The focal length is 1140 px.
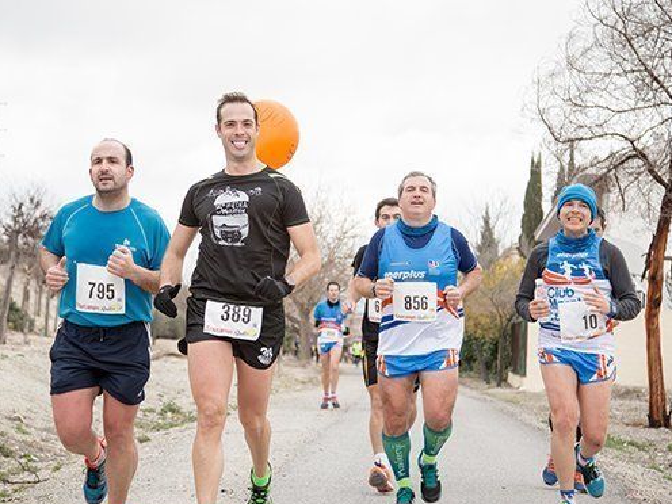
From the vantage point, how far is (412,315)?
7.80 metres

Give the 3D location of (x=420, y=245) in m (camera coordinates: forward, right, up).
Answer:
(7.95, 0.59, 0.04)

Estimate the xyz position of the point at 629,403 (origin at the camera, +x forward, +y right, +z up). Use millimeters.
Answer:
(27341, 7106, -3661)

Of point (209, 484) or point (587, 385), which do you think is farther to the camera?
point (587, 385)

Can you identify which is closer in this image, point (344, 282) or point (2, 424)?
point (2, 424)

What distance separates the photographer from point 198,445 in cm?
609

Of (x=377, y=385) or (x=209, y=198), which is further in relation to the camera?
(x=377, y=385)

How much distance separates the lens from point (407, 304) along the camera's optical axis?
7.82 meters

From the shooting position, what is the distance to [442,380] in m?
7.83

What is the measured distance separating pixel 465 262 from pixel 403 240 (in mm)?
485

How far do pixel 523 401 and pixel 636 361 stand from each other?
6.52 meters

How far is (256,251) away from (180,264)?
53 centimetres

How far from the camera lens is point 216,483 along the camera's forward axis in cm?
602

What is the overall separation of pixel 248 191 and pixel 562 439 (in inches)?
117

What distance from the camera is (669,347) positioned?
107 feet

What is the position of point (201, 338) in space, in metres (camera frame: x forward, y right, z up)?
(6.17, -0.73, -0.47)

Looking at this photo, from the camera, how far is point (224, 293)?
20.3 ft

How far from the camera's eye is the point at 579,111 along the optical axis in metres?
17.1

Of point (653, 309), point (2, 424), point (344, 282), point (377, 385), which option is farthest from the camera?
point (344, 282)

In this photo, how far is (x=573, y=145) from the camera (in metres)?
17.3

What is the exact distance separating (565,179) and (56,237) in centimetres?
1269

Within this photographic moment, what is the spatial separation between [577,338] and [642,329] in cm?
2690

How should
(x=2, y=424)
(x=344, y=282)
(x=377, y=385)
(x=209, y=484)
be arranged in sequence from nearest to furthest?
(x=209, y=484)
(x=377, y=385)
(x=2, y=424)
(x=344, y=282)
